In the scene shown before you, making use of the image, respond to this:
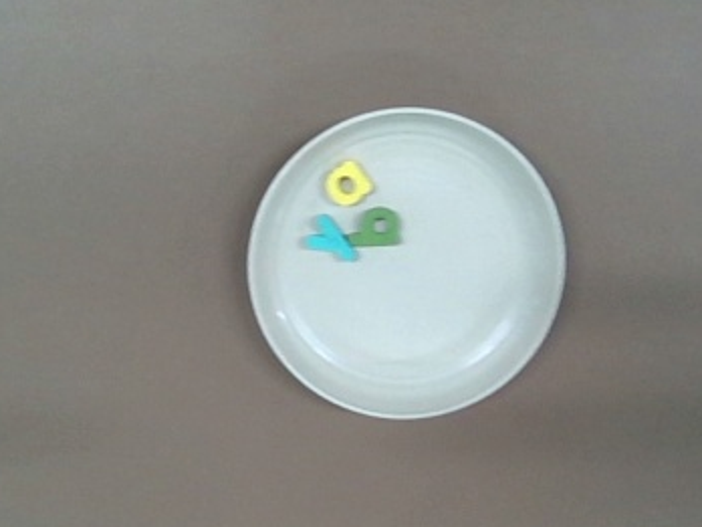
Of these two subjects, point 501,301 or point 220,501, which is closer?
point 501,301

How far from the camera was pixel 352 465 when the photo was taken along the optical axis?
543 millimetres

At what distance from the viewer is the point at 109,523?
1.817ft

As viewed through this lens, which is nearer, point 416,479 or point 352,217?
point 352,217

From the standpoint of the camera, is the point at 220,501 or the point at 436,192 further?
the point at 220,501

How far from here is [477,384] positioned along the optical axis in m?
0.515

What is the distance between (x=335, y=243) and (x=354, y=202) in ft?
0.092

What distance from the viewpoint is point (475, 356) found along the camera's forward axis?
0.519 metres

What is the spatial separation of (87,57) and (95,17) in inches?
0.95

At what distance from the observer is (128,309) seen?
52.4 cm

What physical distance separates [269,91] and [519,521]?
0.344 meters

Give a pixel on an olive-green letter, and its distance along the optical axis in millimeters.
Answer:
[380,225], 507 millimeters

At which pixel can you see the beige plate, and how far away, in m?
(428, 318), 0.518 m

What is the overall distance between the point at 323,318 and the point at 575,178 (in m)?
0.185

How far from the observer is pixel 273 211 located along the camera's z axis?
491 mm

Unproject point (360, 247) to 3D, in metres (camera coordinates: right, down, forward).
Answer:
(0.006, -0.009, 0.508)

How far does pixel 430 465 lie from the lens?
542 millimetres

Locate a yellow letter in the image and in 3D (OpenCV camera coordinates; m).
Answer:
(345, 184), at (-0.003, -0.049, 0.502)

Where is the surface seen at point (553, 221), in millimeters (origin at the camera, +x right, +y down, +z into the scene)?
(124, -25, 481)

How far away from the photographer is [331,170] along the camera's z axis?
497 millimetres
